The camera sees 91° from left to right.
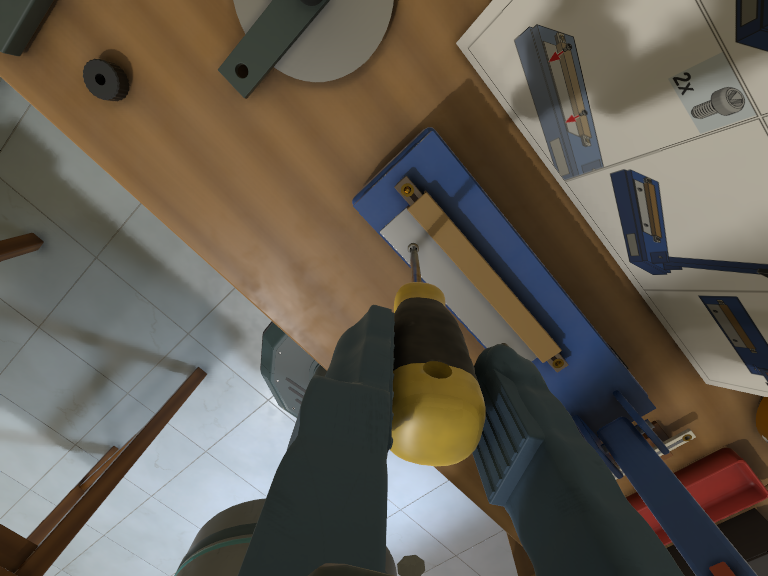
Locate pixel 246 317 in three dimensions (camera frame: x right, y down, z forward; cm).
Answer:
(-47.3, 10.2, 129.8)

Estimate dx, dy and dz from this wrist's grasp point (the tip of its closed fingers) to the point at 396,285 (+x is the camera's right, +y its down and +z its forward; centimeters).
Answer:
(1.2, -2.5, 22.7)

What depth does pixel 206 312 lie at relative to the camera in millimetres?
1297

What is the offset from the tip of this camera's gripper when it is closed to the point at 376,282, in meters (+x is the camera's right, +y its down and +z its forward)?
(-0.008, -0.028, 0.227)

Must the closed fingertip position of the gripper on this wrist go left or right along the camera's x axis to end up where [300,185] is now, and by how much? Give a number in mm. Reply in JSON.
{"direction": "left", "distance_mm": 76}

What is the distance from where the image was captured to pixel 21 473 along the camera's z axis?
1.62m

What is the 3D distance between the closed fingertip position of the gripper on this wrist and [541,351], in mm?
216

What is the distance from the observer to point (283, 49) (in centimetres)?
29.3

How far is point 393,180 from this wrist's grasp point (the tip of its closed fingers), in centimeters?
17.0

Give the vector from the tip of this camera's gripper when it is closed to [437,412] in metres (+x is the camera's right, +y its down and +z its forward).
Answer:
(0.015, 0.012, -0.044)

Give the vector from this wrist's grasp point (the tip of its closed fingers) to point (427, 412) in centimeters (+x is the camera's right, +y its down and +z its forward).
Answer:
(1.2, 1.2, -4.4)

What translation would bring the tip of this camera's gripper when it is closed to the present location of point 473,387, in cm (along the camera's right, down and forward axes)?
(2.6, 0.7, -3.8)

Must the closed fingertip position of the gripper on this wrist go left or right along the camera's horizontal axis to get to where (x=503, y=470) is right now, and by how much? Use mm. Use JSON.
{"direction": "right", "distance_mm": 34}

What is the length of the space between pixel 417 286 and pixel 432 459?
0.09m

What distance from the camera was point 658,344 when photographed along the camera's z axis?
389 millimetres

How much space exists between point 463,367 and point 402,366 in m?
0.02

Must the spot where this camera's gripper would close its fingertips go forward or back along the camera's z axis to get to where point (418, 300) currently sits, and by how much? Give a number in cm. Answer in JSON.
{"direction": "forward", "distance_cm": 2.0}

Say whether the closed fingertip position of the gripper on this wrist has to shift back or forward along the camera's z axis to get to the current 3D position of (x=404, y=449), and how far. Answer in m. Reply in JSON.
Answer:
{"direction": "back", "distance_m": 0.038}

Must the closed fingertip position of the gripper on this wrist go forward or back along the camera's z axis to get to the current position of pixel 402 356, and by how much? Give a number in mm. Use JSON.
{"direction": "back", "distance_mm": 26}

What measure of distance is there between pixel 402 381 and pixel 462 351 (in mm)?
29
